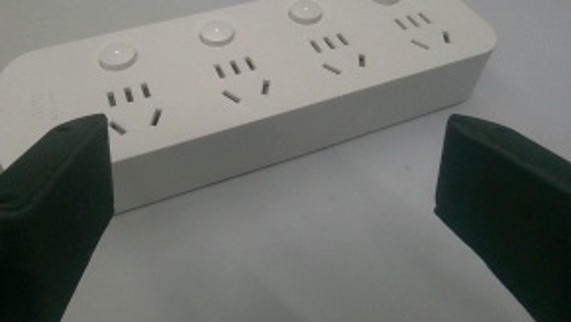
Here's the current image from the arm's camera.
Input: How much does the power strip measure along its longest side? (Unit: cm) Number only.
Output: 20.0
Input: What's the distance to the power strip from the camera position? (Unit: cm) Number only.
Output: 16.0
